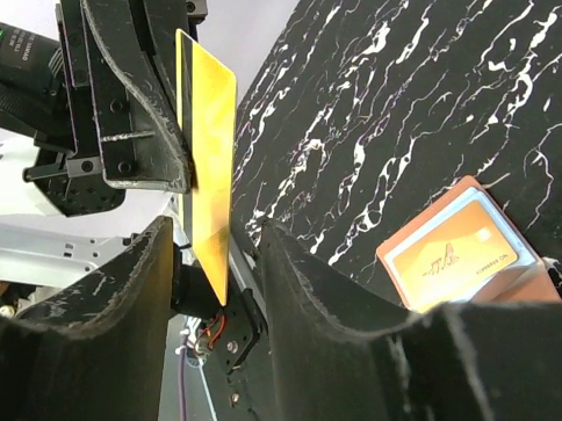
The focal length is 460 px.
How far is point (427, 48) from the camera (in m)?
0.451
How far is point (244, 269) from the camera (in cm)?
58.9
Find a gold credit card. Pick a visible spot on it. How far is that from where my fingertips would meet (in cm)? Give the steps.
Where the fingertips would meet: at (218, 228), depth: about 14.9 cm
Gold credit card: at (466, 251), depth: about 33.5 cm
Forward = object depth - fingertip depth = 33.5 - 14.9 = 18.6 cm
Right of the fingertips: about 18.1 cm
Down from the fingertips: about 4.1 cm
Straight-line distance = sqrt(forward^2 + right^2 + down^2) = sqrt(18.6^2 + 18.1^2 + 4.1^2) = 26.3 cm
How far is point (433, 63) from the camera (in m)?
0.437
